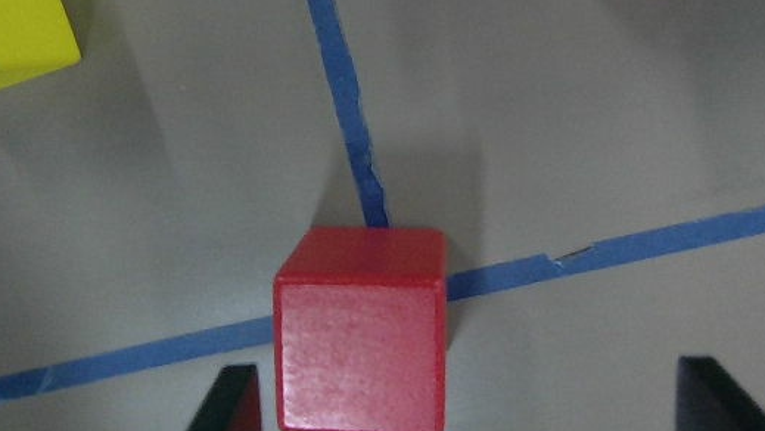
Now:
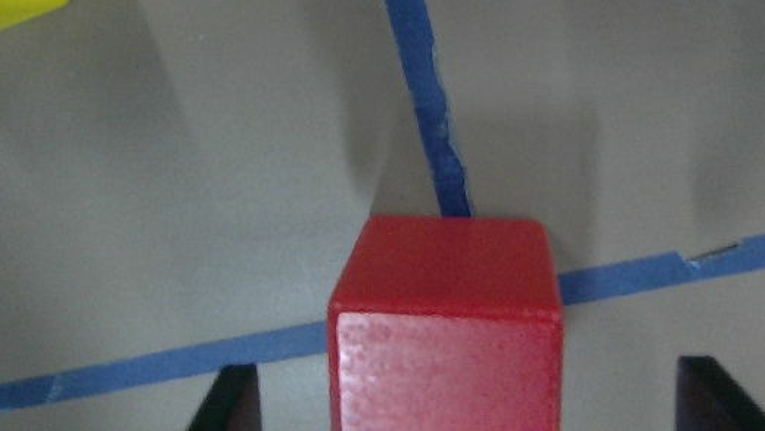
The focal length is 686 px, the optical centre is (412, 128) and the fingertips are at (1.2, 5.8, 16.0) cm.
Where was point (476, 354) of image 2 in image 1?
[382, 313]
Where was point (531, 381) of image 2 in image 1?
[423, 332]
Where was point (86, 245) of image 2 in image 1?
[81, 255]
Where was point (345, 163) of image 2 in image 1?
[292, 186]
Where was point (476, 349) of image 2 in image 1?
[381, 309]
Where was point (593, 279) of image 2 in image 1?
[484, 276]
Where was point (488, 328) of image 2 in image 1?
[390, 293]
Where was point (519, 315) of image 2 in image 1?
[412, 282]
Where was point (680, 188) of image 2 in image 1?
[545, 204]
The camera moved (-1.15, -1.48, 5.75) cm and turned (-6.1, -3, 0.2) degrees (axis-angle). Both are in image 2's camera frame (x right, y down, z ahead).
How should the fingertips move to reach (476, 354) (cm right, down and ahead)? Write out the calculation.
Match in image 1: (382, 313)
Lens distortion: small
With the camera's turn undone = (382, 313) rotated by (6.1, 3, -0.2) degrees = (419, 236)
Parallax in y = 236 - 354 = -118 px
Pixels from centre = 236 - 128 = 108 px
Depth = (focal length · move down - pixels from centre · move ahead) / parallax = (686 · (-1.48) - 108 · 5.75) / (-118) = (-1015.28 - 621) / (-118) = -1636.28 / (-118) = 13.9 cm
Right of the camera = (x - centre x) · depth / focal length = (476 - 412) · 13.9 / 686 = 1.3 cm
Down from the camera = (y - centre y) · depth / focal length = (354 - 128) · 13.9 / 686 = 4.6 cm
Offset = (right, down, depth) - fingertips = (1.3, 4.6, 13.9) - (1.2, 5.8, 16.0) = (0.1, -1.2, -2.1) cm
Between the fingers? maybe
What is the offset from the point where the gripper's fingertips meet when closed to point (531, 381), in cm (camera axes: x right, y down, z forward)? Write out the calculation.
Match in image 1: (423, 332)
Lens distortion: small
With the camera's turn undone = (423, 332) rotated by (6.1, 3, -0.2) degrees = (459, 255)
Parallax in y = 255 - 381 = -126 px
Pixels from centre = 255 - 128 = 127 px
Depth = (focal length · move down - pixels from centre · move ahead) / parallax = (686 · (-1.48) - 127 · 5.75) / (-126) = (-1015.28 - 730.25) / (-126) = -1745.53 / (-126) = 13.9 cm
Right of the camera = (x - centre x) · depth / focal length = (531 - 412) · 13.9 / 686 = 2.4 cm
Down from the camera = (y - centre y) · depth / focal length = (381 - 128) · 13.9 / 686 = 5.1 cm
Offset = (right, down, depth) - fingertips = (2.4, 5.1, 13.9) - (1.2, 5.8, 16.0) = (1.2, -0.7, -2.1) cm
Between the fingers? yes
